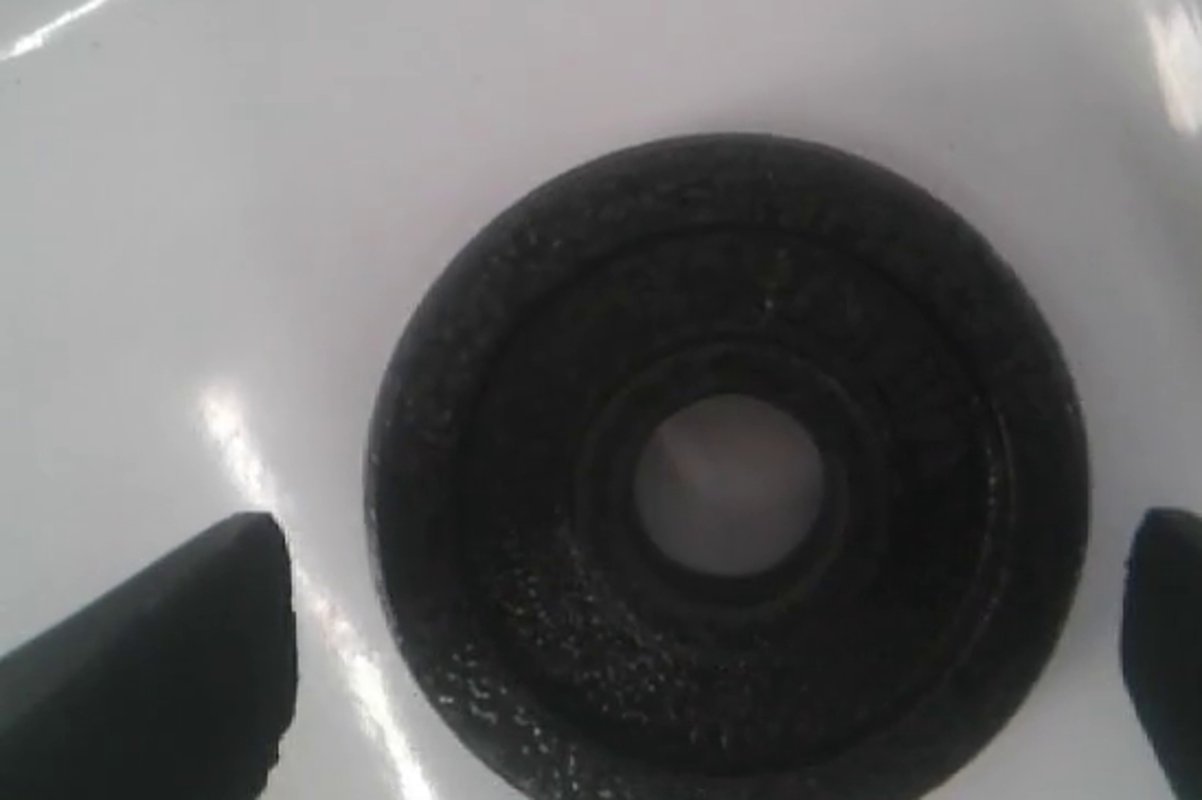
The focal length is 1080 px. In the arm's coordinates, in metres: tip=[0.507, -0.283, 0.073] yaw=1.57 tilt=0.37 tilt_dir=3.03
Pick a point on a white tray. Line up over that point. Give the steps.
White tray: at (439, 86)
Spot straight below the gripper: (701, 532)
Error right in the picture ≈ -0.039 m
Error up in the picture ≈ 0.065 m
Picture right, in the arm's axes = (cos(yaw), sin(yaw)) = (cos(1.57), sin(1.57)) = (0.001, 1.000)
Picture up, in the arm's axes = (-sin(yaw), cos(yaw)) = (-1.000, 0.001)
Move = error right · picture right + error up · picture up = -0.039 · (0.001, 1.000) + 0.065 · (-1.000, 0.001) = (-0.065, -0.039) m
Goal = tip + move = (0.507, -0.283) + (-0.065, -0.039) = (0.442, -0.322) m
Distance to move = √((-0.065)² + (-0.039)²) = 0.076 m
Lined up to begin with (within 0.02 m)? 0.076 ≥ 0.02, so no
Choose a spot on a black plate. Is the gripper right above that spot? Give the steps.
Black plate: at (729, 492)
Spot straight below the gripper: (701, 532)
Error right in the picture ≈ 0.004 m
Error up in the picture ≈ 0.006 m
Picture right, in the arm's axes = (cos(yaw), sin(yaw)) = (cos(1.57), sin(1.57)) = (0.001, 1.000)
Picture up, in the arm's axes = (-sin(yaw), cos(yaw)) = (-1.000, 0.001)
Move = error right · picture right + error up · picture up = 0.004 · (0.001, 1.000) + 0.006 · (-1.000, 0.001) = (-0.006, 0.004) m
Goal = tip + move = (0.507, -0.283) + (-0.006, 0.004) = (0.501, -0.279) m
Distance to move = √((-0.006)² + 0.004²) = 0.007 m
Lined up (within 0.02 m)? 0.007 < 0.02, so yes
